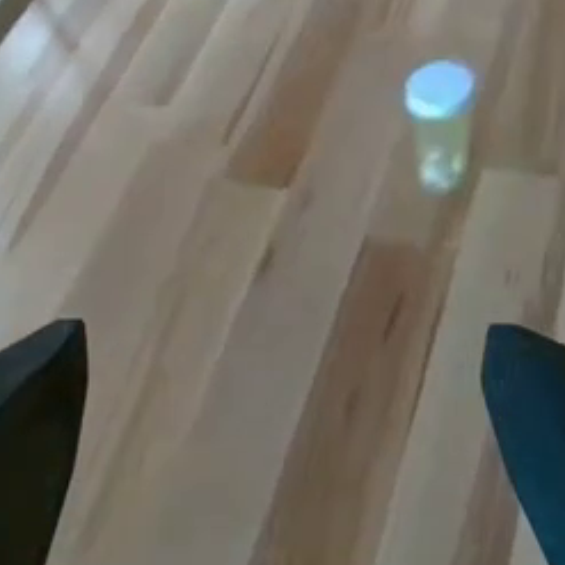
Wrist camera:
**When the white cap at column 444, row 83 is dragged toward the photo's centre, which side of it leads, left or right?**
Left

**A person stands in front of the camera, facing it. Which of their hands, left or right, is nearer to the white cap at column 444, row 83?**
Left

